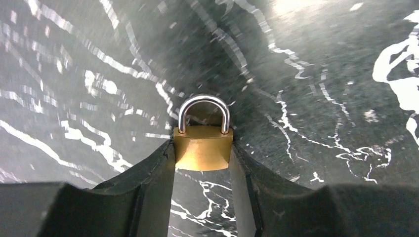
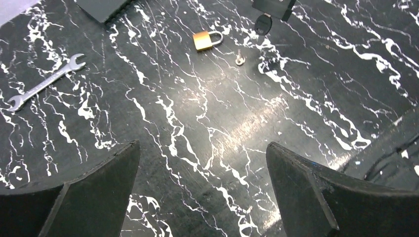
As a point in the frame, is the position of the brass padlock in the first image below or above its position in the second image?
below
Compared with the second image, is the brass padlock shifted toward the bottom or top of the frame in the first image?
bottom
